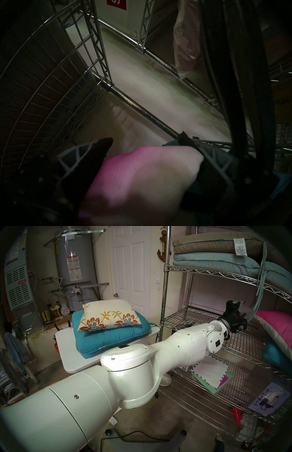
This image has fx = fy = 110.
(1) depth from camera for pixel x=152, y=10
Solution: About 285mm.
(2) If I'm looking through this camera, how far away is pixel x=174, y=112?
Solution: About 534mm.
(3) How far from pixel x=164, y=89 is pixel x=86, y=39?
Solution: About 419mm.
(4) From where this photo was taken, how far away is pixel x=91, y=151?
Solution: About 79mm.
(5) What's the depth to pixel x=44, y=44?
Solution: About 118mm.
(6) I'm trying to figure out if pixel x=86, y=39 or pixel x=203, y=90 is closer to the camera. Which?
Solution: Pixel x=86, y=39.
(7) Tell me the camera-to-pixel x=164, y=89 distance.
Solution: About 545mm.
